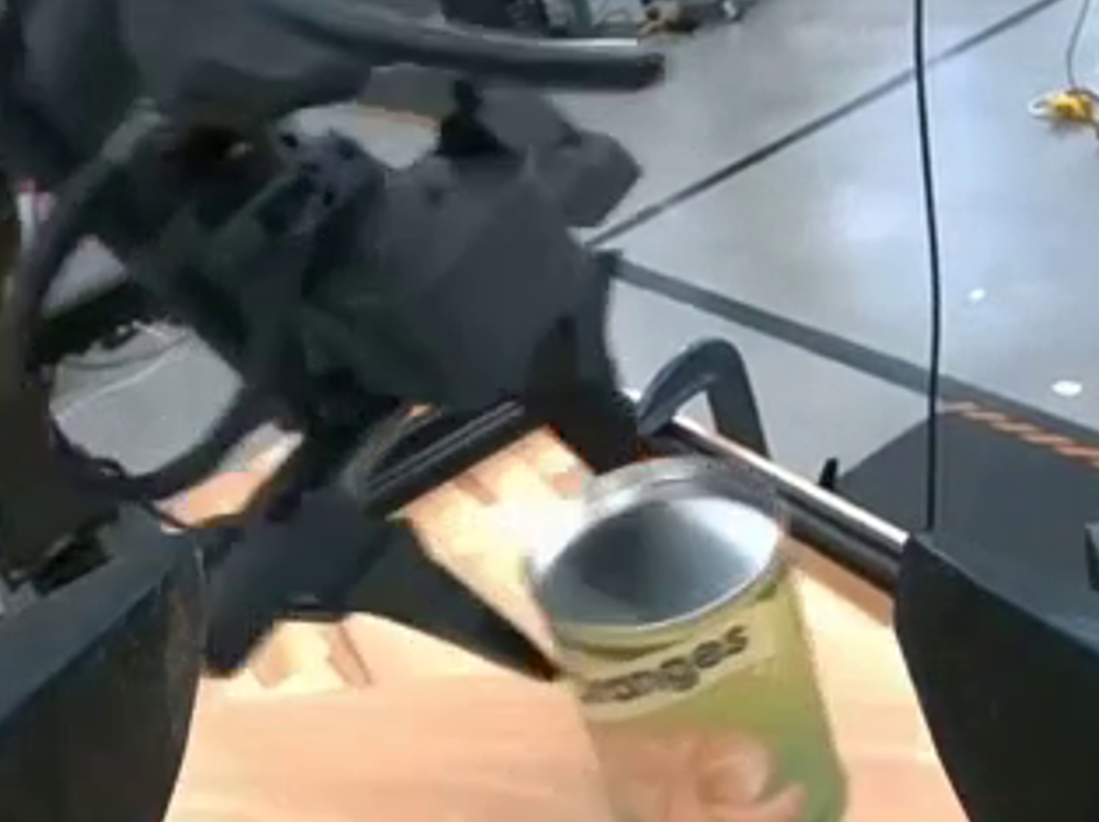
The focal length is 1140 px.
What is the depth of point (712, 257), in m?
2.967
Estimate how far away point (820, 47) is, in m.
4.034
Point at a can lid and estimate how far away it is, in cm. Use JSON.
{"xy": [666, 543], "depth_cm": 29.9}
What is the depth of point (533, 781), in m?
0.369
